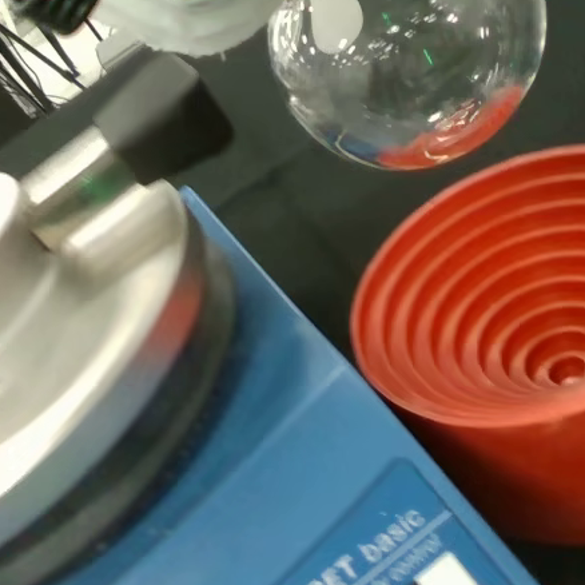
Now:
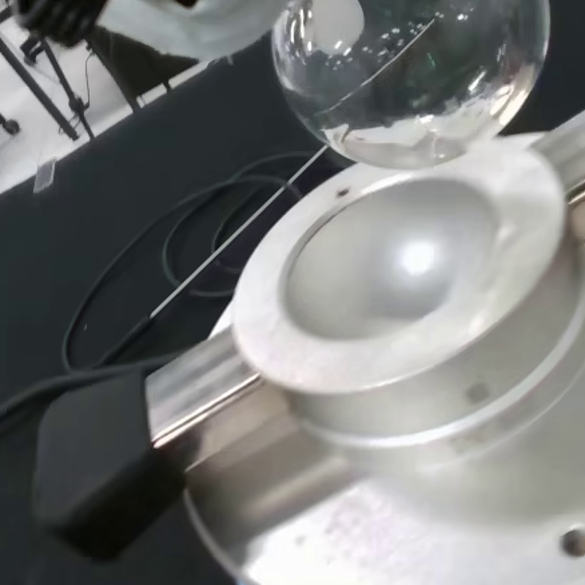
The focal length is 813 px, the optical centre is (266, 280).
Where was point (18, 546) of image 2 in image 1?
out of view
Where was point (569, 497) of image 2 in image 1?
[1, 441]
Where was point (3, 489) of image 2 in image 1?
out of view
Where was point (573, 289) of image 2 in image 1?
[30, 281]
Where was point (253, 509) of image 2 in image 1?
out of view
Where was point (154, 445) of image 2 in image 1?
out of view
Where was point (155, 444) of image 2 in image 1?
out of view
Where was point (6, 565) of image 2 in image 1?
out of view
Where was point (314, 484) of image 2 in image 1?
out of view
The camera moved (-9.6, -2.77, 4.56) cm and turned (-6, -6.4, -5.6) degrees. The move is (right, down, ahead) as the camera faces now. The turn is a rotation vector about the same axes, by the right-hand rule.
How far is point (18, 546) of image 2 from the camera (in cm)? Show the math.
In image 1: out of view, so can't triangulate
Depth by eye ≈ 37.9 cm
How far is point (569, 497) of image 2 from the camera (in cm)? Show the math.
In image 1: (1, 441)
Lens distortion: small
Without the rotation = (1, 441) rotated by (6, 6.4, 5.6) degrees = (91, 330)
Disparity in x = 91 − 569 = -478 px
Pixels from centre = 91 − 266 = -175 px
Depth = (focal length × move right − pixels from centre × move ahead) / disparity = (813 × (-9.6) − (-175) × 4.56) / (-478) = (-7804.8 − (-798)) / (-478) = -7006.8 / (-478) = 14.7 cm
